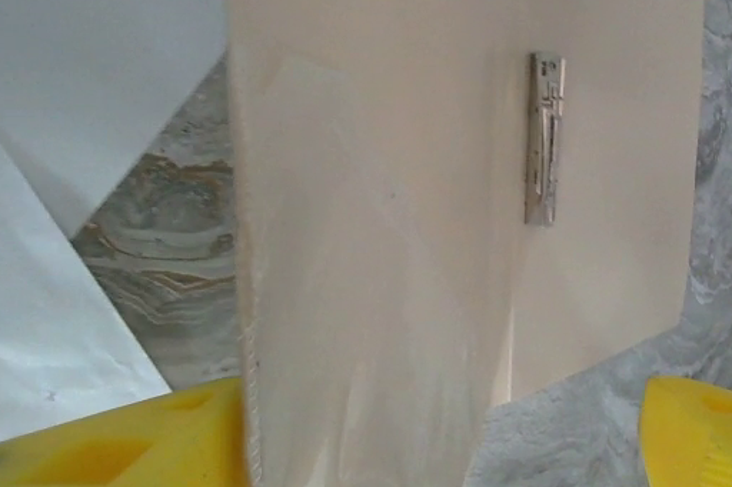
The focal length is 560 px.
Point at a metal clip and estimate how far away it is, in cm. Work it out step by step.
Pixel: (548, 67)
Endpoints: (541, 224), (548, 53)
Size in pixels = √((548 − 541)² + (224 − 53)²) = 171 px
Physical size ≈ 10.0 cm
Depth = focal length × physical size / size in pixels = 560 × 10.0 / 171 = 32.7 cm
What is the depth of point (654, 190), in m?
0.434
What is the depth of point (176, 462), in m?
0.065
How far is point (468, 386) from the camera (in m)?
0.302
